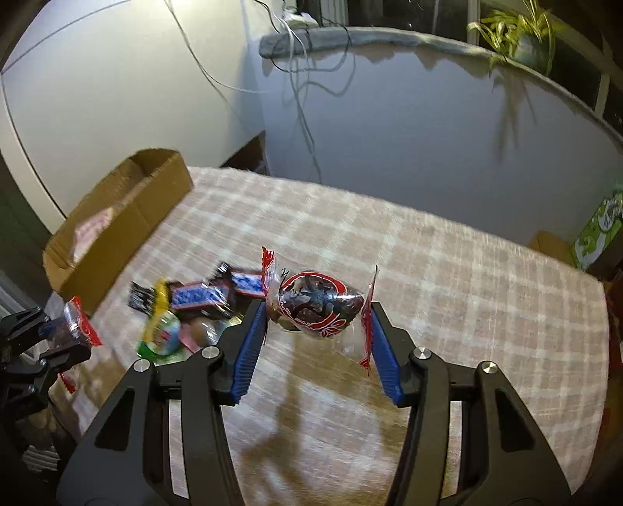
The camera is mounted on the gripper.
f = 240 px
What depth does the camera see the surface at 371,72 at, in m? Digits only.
0.461
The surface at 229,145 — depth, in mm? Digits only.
615
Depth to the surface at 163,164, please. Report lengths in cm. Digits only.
32.6
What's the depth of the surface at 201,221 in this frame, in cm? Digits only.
27.4
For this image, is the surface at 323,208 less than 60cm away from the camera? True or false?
true
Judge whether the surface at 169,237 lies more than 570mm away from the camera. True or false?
false
